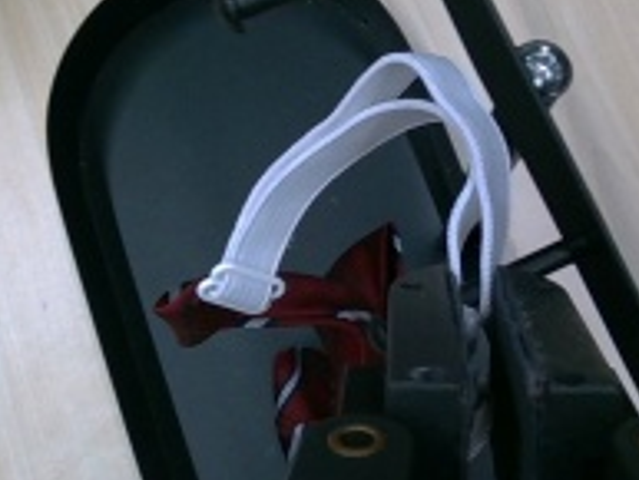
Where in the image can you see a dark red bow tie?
(355, 283)

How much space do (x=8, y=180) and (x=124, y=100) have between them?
0.200ft

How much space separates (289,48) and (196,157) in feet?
0.214

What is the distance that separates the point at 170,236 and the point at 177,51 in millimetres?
85

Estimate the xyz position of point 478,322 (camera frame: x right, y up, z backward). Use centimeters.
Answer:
(2.3, -1.2, -10.4)

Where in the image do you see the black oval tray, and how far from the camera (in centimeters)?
[110,206], 32.4 centimeters

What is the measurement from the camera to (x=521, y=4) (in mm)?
335

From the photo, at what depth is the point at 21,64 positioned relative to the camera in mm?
343

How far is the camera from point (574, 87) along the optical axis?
1.067 feet

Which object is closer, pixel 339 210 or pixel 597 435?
pixel 597 435

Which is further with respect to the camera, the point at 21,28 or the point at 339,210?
the point at 21,28

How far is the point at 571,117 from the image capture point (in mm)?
322

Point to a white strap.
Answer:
(332, 157)

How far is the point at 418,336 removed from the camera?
0.289 ft

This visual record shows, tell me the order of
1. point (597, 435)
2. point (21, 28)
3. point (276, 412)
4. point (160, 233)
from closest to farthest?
point (597, 435)
point (276, 412)
point (160, 233)
point (21, 28)

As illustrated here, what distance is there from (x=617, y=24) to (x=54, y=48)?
0.853 feet

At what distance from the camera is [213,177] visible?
1.063 feet

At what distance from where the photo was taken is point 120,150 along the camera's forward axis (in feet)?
1.080

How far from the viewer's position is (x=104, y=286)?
12.39 inches

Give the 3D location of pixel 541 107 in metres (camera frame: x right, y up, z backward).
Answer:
(0.037, 0.022, -0.117)
